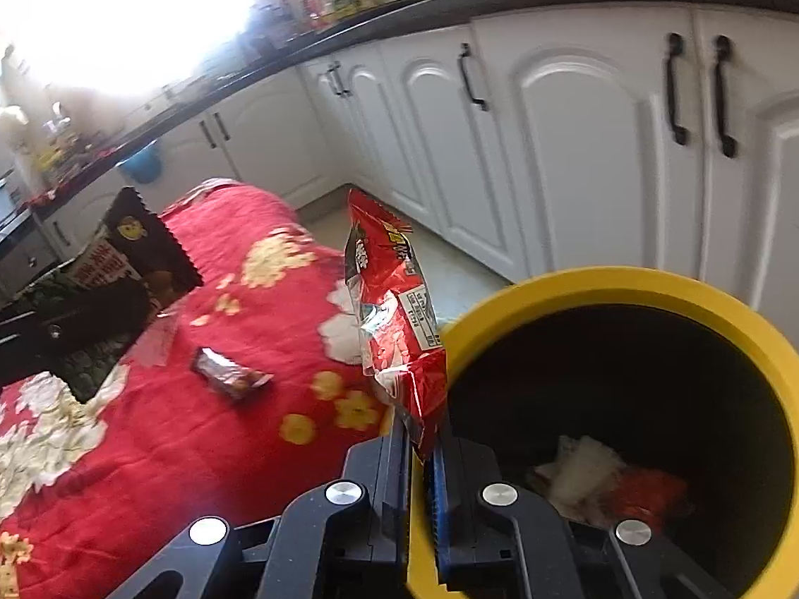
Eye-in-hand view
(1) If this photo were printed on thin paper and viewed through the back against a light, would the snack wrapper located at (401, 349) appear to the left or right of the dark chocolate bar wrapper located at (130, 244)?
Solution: left
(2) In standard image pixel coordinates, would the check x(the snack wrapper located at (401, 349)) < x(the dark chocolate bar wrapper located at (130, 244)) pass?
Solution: no
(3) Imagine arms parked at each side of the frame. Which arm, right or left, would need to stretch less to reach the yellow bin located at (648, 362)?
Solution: right
